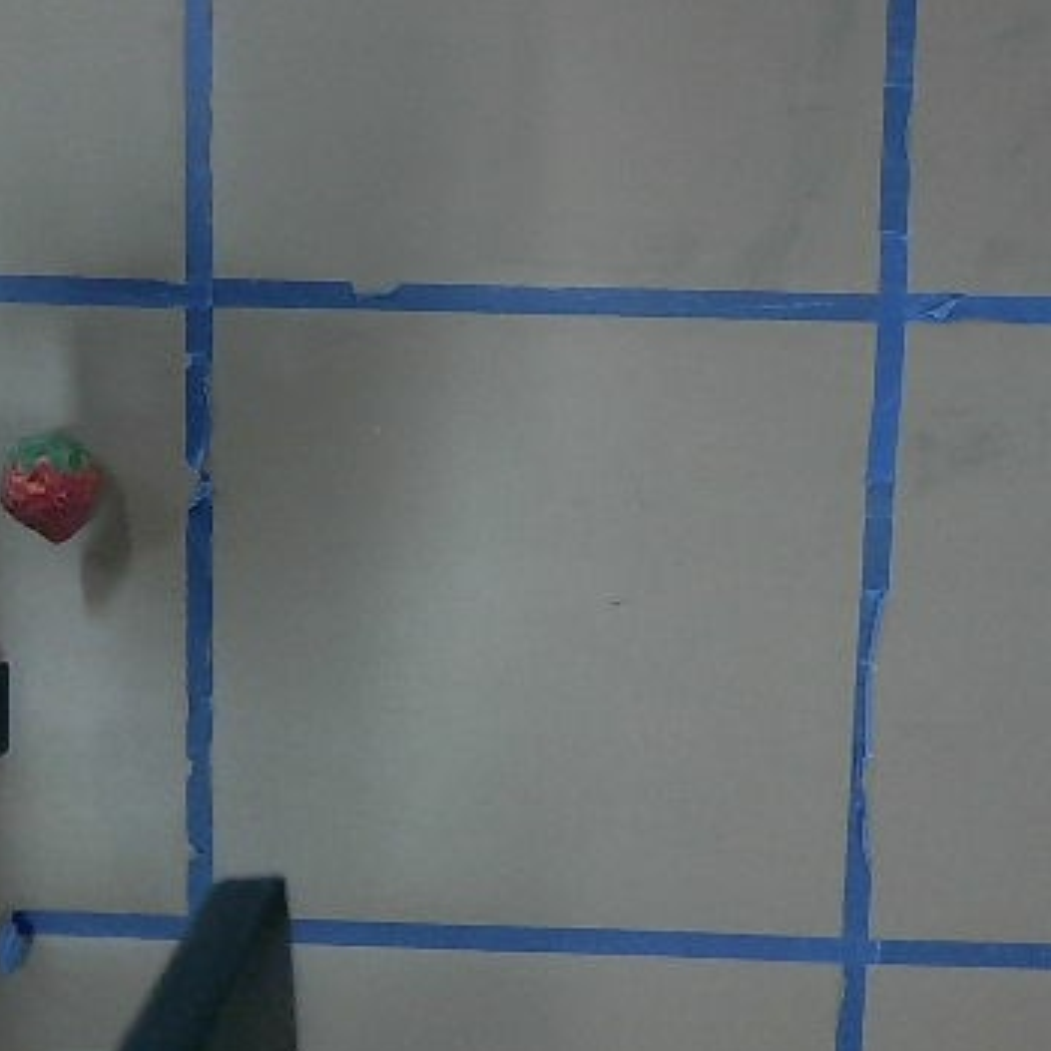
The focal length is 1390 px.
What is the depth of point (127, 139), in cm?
48.2
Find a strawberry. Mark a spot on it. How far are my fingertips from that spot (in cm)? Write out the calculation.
Where the fingertips would meet: pixel (706, 904), depth ~ 16.0 cm
Strawberry: pixel (52, 480), depth ~ 46.9 cm
Ahead = object depth - fingertip depth = 46.9 - 16.0 = 30.9 cm
Right of the fingertips ~ -19.7 cm
Down from the fingertips ~ -3.2 cm
Total distance = sqrt(ahead**2 + right**2 + down**2) = sqrt(30.9**2 + (-19.7)**2 + (-3.2)**2) = 36.8 cm
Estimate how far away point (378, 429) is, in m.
0.492
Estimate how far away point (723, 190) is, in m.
0.479
